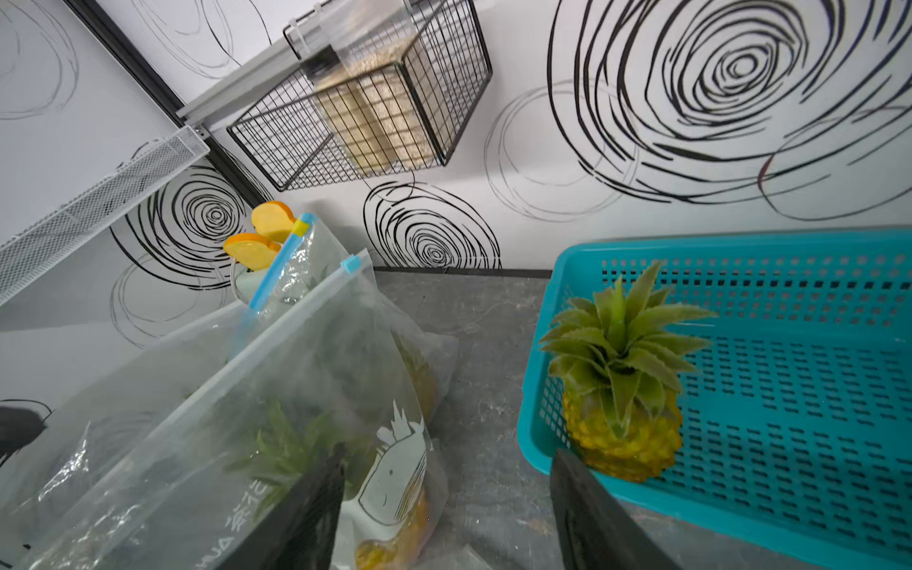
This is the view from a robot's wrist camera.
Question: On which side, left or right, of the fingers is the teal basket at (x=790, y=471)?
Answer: right

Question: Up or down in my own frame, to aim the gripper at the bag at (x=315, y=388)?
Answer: down

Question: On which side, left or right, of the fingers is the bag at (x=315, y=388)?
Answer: left

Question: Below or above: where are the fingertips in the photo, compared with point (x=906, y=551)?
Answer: above

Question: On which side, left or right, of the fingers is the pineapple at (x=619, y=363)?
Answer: right

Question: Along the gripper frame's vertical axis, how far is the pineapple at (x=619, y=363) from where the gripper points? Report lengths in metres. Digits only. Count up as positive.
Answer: -0.056

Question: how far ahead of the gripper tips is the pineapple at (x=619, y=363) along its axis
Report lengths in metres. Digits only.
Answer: 0.112

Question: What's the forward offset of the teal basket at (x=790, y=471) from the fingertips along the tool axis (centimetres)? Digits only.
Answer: 12.3

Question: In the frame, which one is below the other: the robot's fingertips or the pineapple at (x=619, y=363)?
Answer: the robot's fingertips

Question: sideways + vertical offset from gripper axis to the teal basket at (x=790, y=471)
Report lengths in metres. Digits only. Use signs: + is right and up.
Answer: 0.304, -0.178

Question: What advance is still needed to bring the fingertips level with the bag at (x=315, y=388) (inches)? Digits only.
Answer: 4.7

